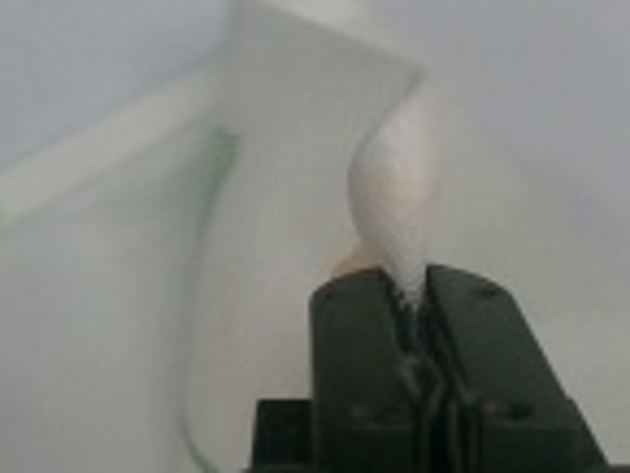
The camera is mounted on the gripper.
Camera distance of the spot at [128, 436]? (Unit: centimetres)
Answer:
Approximately 15.7 cm.
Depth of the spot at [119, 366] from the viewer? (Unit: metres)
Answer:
Close to 0.162 m.
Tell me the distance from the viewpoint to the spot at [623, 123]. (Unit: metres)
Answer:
It's about 0.185 m away.
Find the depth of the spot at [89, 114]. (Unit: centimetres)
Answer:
18.3 cm, roughly.
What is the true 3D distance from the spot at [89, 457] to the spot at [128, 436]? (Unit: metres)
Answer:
0.007 m or so.
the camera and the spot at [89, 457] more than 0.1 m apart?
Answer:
Yes
